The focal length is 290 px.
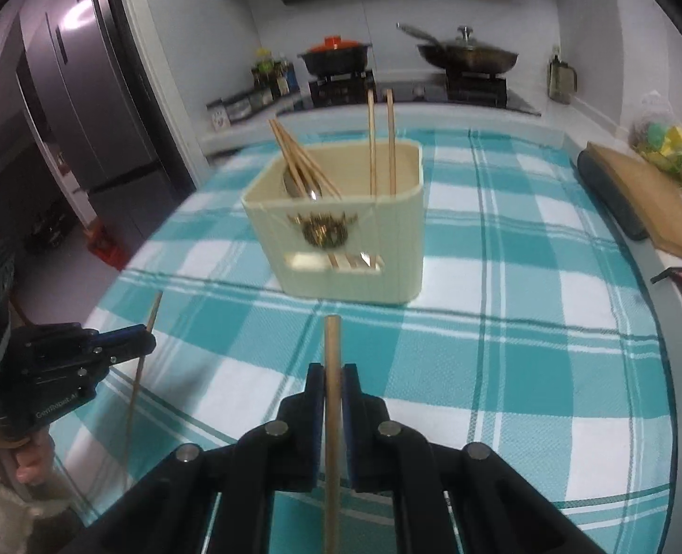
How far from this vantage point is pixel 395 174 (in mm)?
303

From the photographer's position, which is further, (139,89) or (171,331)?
(139,89)

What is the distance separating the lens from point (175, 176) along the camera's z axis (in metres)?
0.818

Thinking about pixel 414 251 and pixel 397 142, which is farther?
pixel 397 142

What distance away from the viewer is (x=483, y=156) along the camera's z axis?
0.488 m

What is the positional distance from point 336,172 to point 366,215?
0.133m

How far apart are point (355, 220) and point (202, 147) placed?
2.678 feet

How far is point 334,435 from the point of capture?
0.110 metres

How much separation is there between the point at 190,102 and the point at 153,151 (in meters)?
0.216

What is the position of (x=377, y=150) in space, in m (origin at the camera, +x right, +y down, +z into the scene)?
(0.041, -0.139, 0.296)

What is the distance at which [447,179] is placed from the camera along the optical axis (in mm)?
440

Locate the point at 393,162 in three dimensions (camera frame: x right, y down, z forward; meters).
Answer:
(0.057, -0.125, 0.293)

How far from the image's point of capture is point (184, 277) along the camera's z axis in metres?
0.387

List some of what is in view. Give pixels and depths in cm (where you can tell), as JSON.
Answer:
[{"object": "wooden cutting board", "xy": [656, 204]}, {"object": "metal spoon", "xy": [310, 188], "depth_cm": 30.5}, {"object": "fridge", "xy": [81, 92]}]

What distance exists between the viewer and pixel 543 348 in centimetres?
22.0

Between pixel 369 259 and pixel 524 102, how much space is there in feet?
2.589

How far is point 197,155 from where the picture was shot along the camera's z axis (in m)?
0.786
